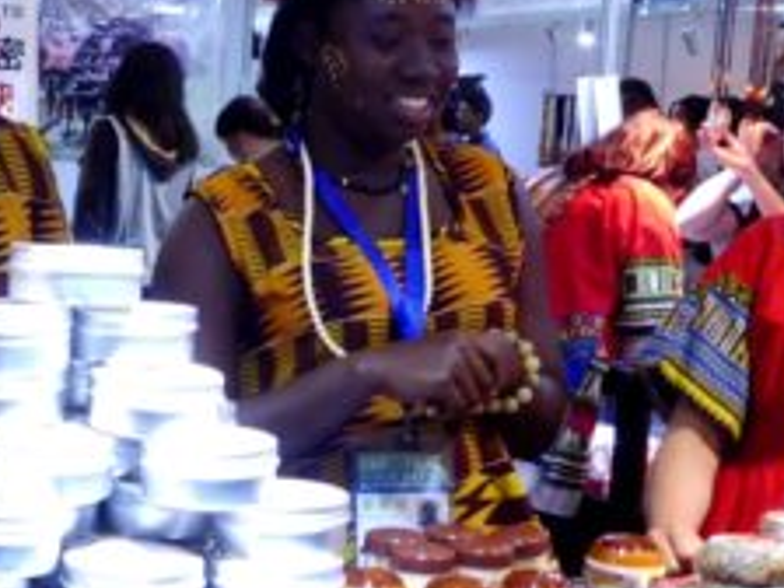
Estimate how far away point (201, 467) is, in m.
0.802
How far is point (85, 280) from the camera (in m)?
0.836
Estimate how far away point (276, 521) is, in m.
0.811
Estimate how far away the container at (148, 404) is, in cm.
83.5
